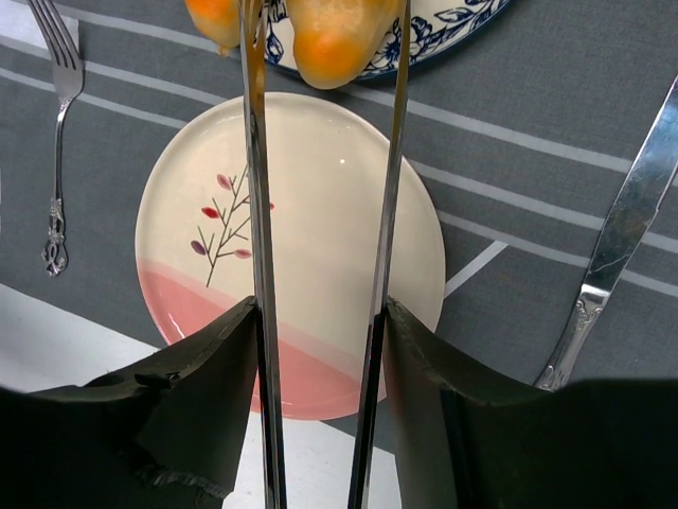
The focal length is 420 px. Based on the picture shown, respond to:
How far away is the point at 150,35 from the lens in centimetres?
26.0

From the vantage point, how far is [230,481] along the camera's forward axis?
0.109 meters

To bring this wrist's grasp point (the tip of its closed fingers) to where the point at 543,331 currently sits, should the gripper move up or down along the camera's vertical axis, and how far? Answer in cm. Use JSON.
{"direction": "down", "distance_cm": 2.3}

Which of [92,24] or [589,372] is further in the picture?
[92,24]

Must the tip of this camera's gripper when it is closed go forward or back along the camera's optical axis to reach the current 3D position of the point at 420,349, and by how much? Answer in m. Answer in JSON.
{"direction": "back", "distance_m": 0.054}

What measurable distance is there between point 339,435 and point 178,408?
0.780 ft

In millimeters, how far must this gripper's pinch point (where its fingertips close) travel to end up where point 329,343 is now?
123

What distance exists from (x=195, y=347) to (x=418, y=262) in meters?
0.163

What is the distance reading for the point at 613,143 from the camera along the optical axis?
0.204 m

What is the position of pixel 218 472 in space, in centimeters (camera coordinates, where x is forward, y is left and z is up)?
(9.7, 2.8, -5.0)

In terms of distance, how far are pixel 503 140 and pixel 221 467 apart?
0.201 m

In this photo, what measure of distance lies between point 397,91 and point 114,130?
0.195 metres

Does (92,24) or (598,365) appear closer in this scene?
(598,365)

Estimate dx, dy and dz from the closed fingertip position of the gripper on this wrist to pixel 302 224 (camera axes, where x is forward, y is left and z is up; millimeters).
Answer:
(107, 16, 39)

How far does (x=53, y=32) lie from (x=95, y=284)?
17.8cm

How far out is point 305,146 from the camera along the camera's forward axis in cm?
24.5

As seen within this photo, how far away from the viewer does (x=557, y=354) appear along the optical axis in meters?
0.234

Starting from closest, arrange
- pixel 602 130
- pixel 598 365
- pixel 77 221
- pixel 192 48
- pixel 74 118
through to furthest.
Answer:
pixel 602 130
pixel 598 365
pixel 192 48
pixel 74 118
pixel 77 221

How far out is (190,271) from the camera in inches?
11.28

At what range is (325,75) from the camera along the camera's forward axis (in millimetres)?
201

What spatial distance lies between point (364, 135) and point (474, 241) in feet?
0.279

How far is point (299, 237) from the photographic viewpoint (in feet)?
0.849

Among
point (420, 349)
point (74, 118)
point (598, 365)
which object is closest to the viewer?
point (420, 349)

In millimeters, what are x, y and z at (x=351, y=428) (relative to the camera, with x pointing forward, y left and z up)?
(283, -8, -115)

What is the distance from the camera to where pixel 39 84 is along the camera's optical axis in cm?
29.2

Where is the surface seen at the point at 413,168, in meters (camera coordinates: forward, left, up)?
(0.233, -0.042, 0.052)

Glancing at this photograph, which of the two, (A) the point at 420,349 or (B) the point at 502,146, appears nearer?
(A) the point at 420,349
